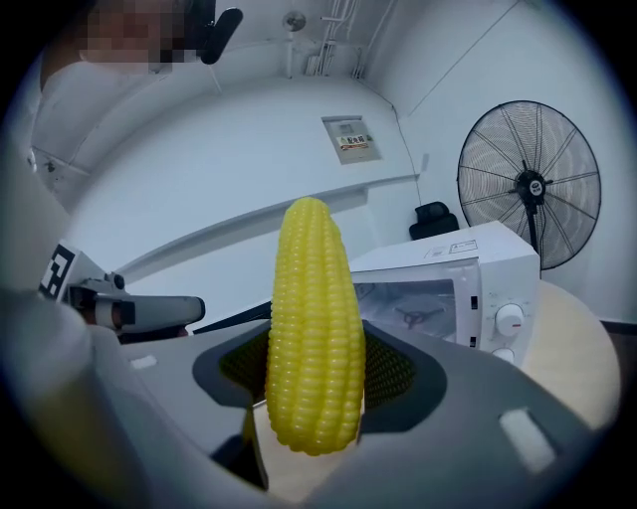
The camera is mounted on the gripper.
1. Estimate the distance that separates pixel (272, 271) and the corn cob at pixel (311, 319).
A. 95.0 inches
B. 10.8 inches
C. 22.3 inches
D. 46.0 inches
D
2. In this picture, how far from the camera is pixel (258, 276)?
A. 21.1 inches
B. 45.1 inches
B
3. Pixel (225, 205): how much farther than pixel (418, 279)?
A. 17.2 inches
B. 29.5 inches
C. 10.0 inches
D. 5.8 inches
B
